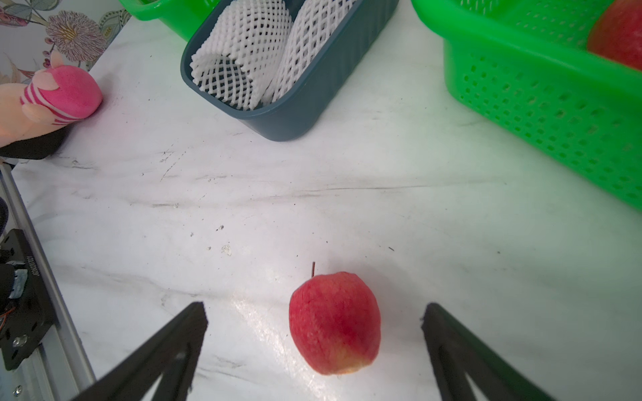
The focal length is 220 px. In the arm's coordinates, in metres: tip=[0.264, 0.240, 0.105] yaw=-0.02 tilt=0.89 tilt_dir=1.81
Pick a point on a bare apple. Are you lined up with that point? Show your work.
Bare apple: at (335, 333)
Where the gripper would land if lowered vertically: (335, 312)
Error right in the image ≈ -0.001 m
Error up in the image ≈ -0.010 m
Image right, in the arm's axes = (cos(yaw), sin(yaw)) = (cos(-0.02), sin(-0.02)) = (1.000, -0.020)
Image up, in the arm's axes = (-sin(yaw), cos(yaw)) = (0.020, 1.000)
Move = error right × image right + error up × image up = -0.001 × (1.000, -0.020) + (-0.010) × (0.020, 1.000) = (-0.001, -0.010) m
Target = tip + move = (0.264, 0.240) + (-0.001, -0.010) = (0.263, 0.230) m
Length of the move = √((-0.001)² + (-0.010)²) = 0.010 m
Lined up (within 0.02 m)? 0.010 < 0.02, so yes
